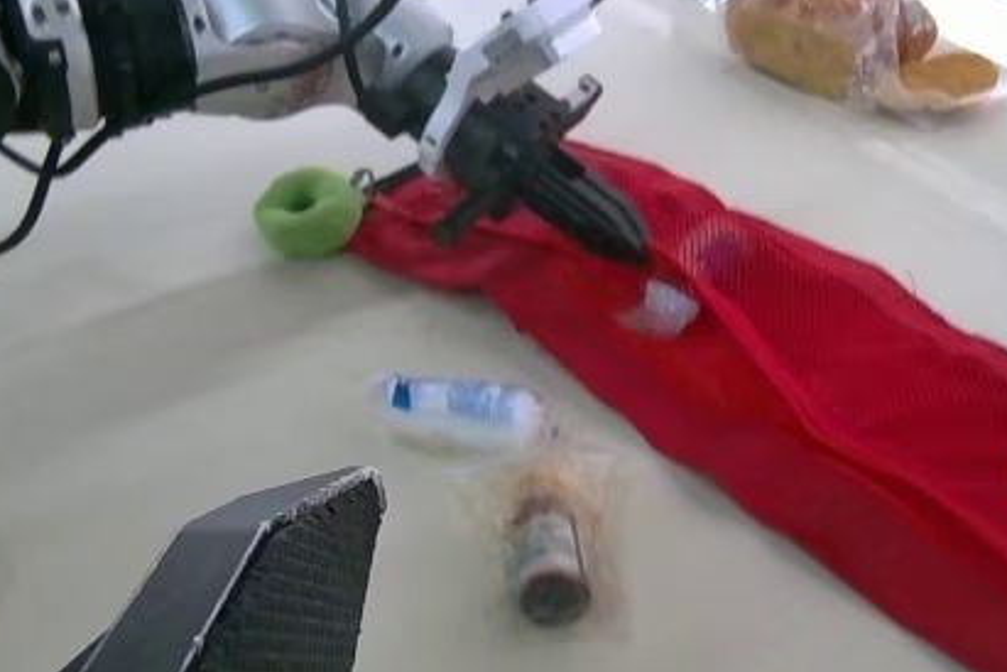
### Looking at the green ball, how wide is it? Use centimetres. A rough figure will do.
6 cm.

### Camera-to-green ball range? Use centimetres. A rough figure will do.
54 cm.

